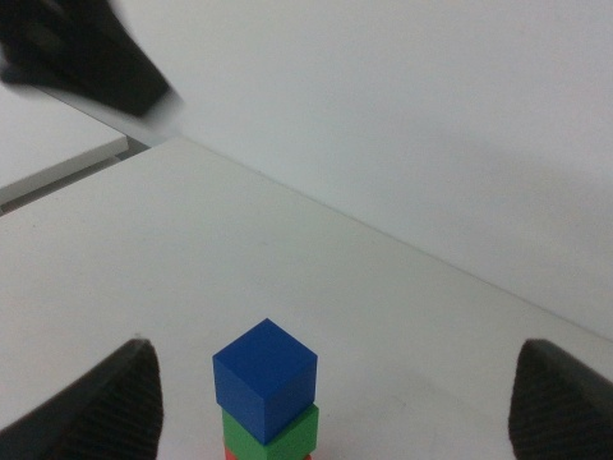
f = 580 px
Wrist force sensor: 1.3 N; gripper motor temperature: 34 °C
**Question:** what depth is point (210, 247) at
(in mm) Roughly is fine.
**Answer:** 685 mm.

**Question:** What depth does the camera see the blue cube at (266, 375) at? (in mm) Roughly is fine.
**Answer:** 365 mm.

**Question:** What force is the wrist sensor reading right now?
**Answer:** The wrist force sensor is reading 1.3 N.

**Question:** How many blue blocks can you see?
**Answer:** Just one.

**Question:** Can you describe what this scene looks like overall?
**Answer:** A small stack of colored blocks stands on a pale, plain surface with a light wall behind it. Dark, blurry shapes show at the left and right edges near the bottom, and another dark blurred object hangs in the upper left corner.

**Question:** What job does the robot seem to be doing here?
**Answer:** It seems to be stacking or unstacking colored blocks.

